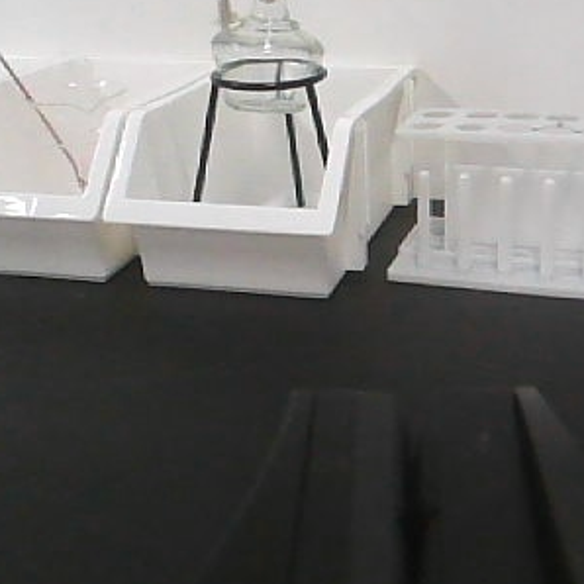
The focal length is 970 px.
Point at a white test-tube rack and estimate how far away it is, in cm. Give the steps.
Pixel: (537, 202)
Edge pixels: (559, 294), (571, 116)
Size in pixels = √((571 − 559)² + (294 − 116)²) = 178 px
Physical size ≈ 12.9 cm
Distance = focal length × physical size ÷ size in pixels = 970 × 12.9 ÷ 178 = 70.3 cm
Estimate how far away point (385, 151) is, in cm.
72.4
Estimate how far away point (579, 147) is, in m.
0.641
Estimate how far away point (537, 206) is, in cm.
65.7
